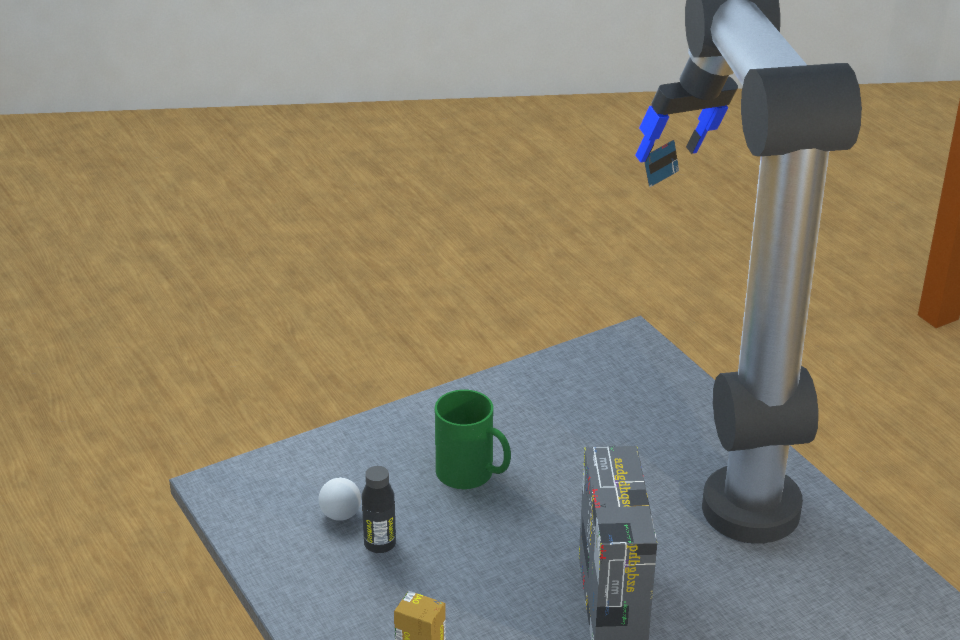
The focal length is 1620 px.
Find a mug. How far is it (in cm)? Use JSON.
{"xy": [466, 440], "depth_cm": 216.8}
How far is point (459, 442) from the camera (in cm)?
217.1
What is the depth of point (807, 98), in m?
1.798
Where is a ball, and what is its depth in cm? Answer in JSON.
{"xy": [339, 499], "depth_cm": 213.0}
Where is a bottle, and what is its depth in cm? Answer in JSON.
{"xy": [378, 511], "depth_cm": 207.2}
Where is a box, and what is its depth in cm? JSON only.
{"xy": [616, 544], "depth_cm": 186.0}
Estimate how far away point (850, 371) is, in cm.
356.6
